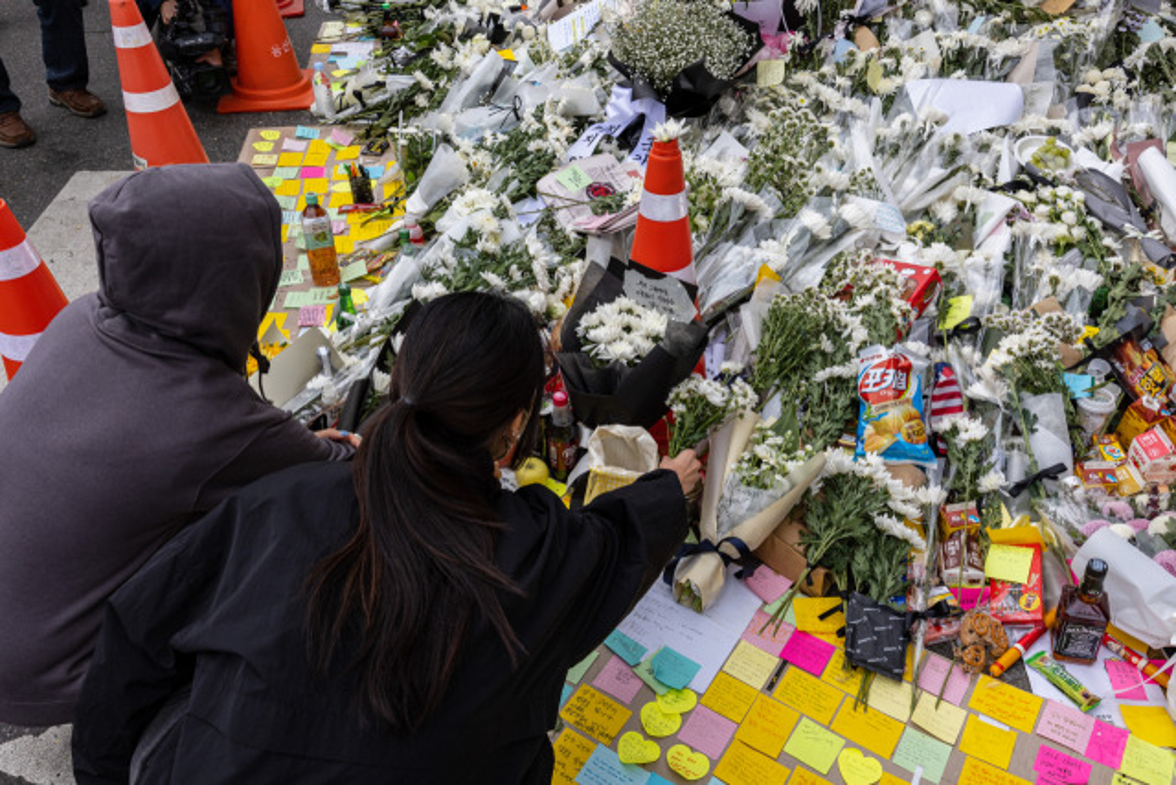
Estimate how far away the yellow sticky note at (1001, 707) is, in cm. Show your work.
Endpoints: (973, 690), (1038, 717)
Physical size: about 16.7 cm
Apparent size = sqrt((1038 - 973)^2 + (717 - 690)^2) = 70 px
Focal length: about 900 px
Depth = focal length * physical size / apparent size = 900 * 16.7 / 70 = 214.7 cm
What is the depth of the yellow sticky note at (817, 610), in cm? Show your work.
Endpoints: (794, 615), (844, 615)
Physical size: about 12.9 cm
Apparent size = 844 - 794 = 50 px
Depth = focal length * physical size / apparent size = 900 * 12.9 / 50 = 232.2 cm
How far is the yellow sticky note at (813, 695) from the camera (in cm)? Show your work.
Endpoints: (778, 680), (836, 711)
Physical size: about 15.9 cm
Apparent size = sqrt((836 - 778)^2 + (711 - 680)^2) = 66 px
Depth = focal length * physical size / apparent size = 900 * 15.9 / 66 = 216.8 cm
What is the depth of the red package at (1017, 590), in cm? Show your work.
Endpoints: (1013, 545), (1013, 624)
Physical size: about 20.1 cm
Apparent size = 624 - 545 = 79 px
Depth = focal length * physical size / apparent size = 900 * 20.1 / 79 = 229.0 cm
